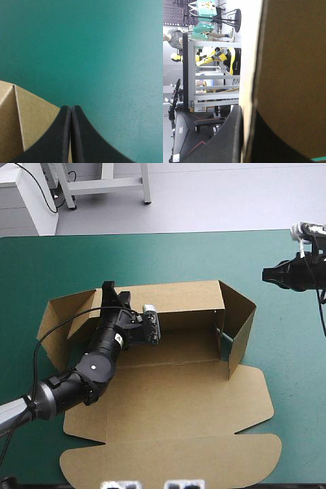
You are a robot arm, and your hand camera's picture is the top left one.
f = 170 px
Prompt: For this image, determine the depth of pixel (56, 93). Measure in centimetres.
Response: Somewhere near 39cm.

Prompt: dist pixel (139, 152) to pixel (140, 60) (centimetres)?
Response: My estimate is 17cm.

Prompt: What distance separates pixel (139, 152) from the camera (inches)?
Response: 11in, roughly.

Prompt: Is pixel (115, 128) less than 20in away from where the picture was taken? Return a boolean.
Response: True

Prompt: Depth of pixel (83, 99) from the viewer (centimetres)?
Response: Somewhere near 36cm.

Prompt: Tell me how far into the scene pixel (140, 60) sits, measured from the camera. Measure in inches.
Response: About 14in.

